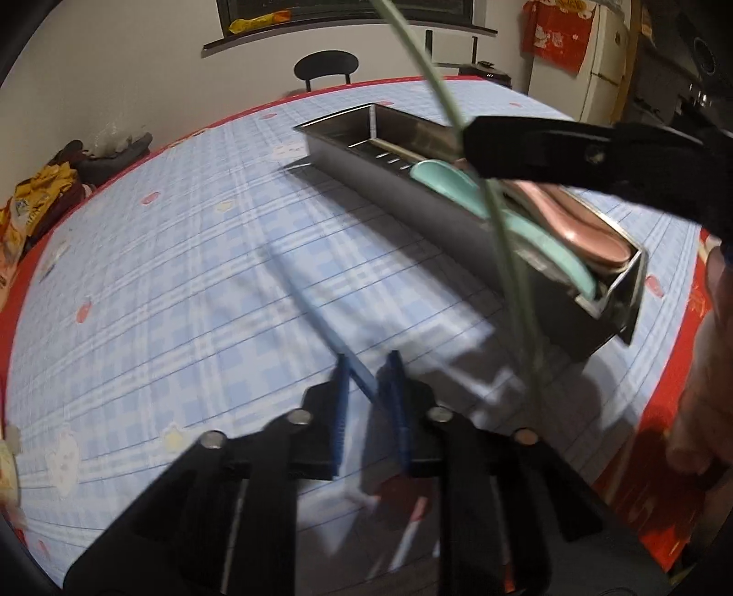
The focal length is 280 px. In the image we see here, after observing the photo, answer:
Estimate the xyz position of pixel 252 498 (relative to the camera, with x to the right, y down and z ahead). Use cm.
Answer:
(-2.5, 4.6, 4.7)

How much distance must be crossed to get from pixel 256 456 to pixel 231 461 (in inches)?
0.45

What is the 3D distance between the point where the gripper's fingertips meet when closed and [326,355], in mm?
21

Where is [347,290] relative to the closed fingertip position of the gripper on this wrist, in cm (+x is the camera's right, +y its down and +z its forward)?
(-1.0, -3.7, 2.9)

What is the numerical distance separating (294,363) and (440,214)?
0.11 meters

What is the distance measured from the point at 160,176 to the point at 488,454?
44.2 centimetres

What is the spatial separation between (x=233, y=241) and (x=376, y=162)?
0.383ft

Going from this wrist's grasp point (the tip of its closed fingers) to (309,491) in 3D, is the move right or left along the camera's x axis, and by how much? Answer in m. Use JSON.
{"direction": "left", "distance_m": 0.024}

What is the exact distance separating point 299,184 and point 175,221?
125mm

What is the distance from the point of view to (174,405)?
4.74 inches

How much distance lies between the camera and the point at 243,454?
67mm

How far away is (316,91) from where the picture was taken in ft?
1.44

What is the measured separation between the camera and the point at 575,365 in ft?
0.40

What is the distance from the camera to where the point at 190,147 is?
33.4cm

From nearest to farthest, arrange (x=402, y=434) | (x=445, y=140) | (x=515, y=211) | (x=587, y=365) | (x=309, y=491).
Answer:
1. (x=402, y=434)
2. (x=309, y=491)
3. (x=587, y=365)
4. (x=515, y=211)
5. (x=445, y=140)

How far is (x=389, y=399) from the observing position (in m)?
0.11

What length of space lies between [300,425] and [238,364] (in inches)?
3.01

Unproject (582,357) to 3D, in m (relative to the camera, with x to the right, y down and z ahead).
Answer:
(0.118, 0.035, 0.118)

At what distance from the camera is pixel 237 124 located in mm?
366

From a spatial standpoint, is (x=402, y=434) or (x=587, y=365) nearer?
(x=402, y=434)

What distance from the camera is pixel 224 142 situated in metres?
0.32

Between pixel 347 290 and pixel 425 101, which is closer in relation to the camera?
pixel 347 290

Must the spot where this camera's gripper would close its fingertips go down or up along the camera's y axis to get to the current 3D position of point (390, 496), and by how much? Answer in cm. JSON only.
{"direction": "down", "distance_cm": 5.1}

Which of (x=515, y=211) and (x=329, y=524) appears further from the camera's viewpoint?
(x=515, y=211)

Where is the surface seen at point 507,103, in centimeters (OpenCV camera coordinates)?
(27.0, -36.4, 39.8)

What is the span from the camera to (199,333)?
14.7 cm

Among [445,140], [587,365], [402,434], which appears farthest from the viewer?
[445,140]
